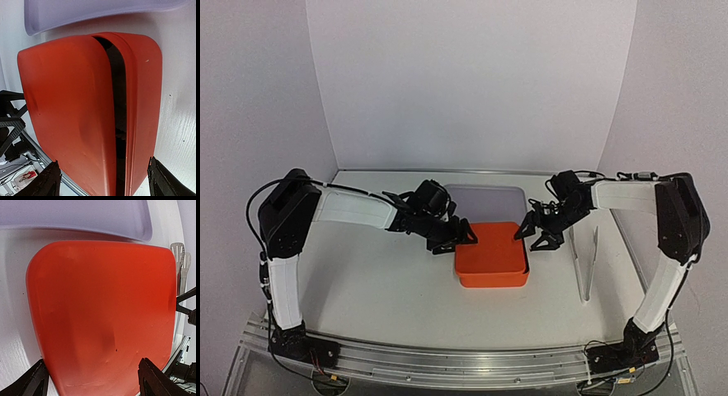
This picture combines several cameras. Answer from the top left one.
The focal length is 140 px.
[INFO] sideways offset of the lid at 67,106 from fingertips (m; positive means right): -0.030
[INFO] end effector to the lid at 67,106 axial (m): 0.039
